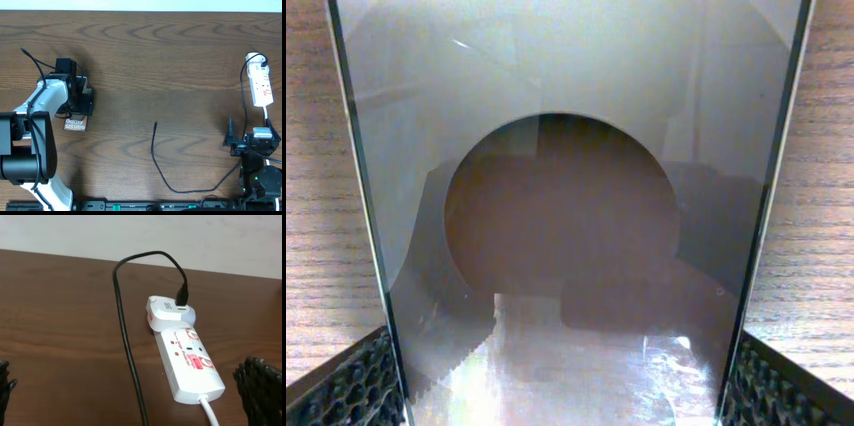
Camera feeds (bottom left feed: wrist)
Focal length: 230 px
Q: Relative to the hand, does the socket at <184, 359> fall on the left or right?
A: right
